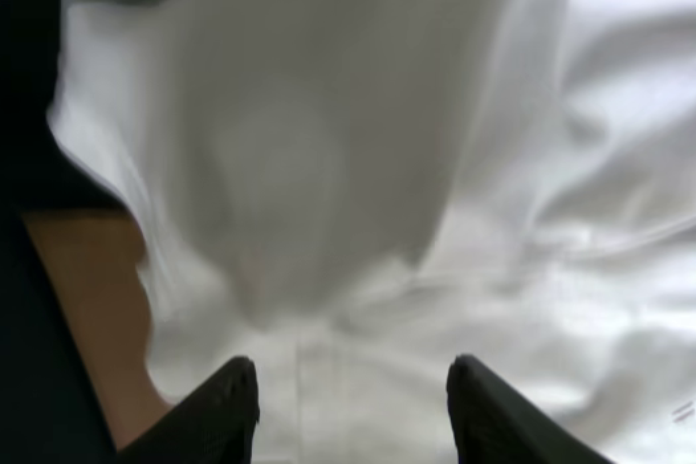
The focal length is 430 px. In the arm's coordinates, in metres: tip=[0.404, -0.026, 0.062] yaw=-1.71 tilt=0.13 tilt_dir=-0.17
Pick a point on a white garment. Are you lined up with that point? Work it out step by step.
White garment: pixel (434, 173)
Going straight down, the gripper lands at: (349, 258)
Offset right in the image ≈ 0.029 m
Offset up in the image ≈ 0.032 m
Image right, in the arm's axes = (cos(yaw), sin(yaw)) = (cos(-1.71), sin(-1.71)) = (-0.139, -0.990)
Image up, in the arm's axes = (-sin(yaw), cos(yaw)) = (0.990, -0.139)
Move = offset right · image right + offset up · image up = 0.029 · (-0.139, -0.990) + 0.032 · (0.990, -0.139) = (0.028, -0.033) m
Target = tip + move = (0.404, -0.026) + (0.028, -0.033) = (0.432, -0.059) m
Length of the move = √(0.028² + (-0.033)²) = 0.043 m
Lined up (within 0.02 m)? 0.043 ≥ 0.02, so no
